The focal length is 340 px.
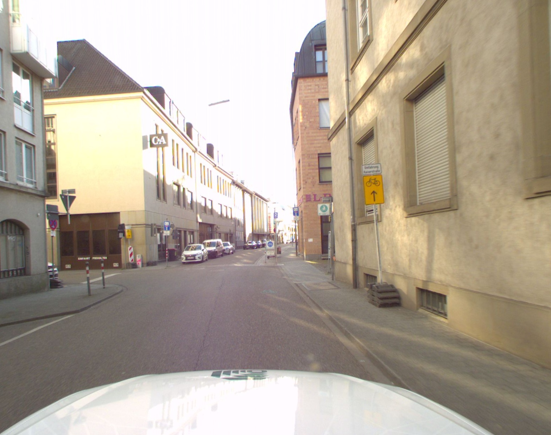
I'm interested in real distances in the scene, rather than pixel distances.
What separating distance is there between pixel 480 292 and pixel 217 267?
1672 cm

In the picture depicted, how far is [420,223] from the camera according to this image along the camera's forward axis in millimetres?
6459

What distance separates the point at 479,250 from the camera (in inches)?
193

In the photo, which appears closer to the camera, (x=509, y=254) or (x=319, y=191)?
(x=509, y=254)

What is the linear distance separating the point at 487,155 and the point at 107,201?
23794 millimetres

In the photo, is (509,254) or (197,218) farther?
(197,218)

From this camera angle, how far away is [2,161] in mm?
9935

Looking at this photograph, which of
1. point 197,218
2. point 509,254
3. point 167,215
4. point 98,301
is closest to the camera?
point 509,254

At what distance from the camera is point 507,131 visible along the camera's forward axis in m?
4.44

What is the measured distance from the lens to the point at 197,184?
39495 millimetres

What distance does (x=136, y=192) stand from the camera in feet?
77.2

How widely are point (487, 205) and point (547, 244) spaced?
0.98m

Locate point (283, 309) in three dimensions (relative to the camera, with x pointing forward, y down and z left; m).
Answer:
(7.61, 2.04, -0.14)

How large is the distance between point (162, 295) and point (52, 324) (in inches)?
140

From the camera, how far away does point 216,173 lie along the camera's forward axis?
1914 inches

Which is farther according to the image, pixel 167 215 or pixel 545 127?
pixel 167 215

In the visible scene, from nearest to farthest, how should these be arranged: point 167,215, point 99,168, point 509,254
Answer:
1. point 509,254
2. point 99,168
3. point 167,215

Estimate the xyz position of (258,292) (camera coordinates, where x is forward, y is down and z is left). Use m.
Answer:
(9.91, 2.18, 0.57)

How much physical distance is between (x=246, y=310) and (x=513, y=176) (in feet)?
16.8

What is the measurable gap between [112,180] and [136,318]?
1962 cm

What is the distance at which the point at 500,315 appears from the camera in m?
4.52

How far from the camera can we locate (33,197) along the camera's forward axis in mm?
11317

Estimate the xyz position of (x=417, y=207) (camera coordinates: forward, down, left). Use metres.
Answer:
(6.53, -0.15, -2.49)
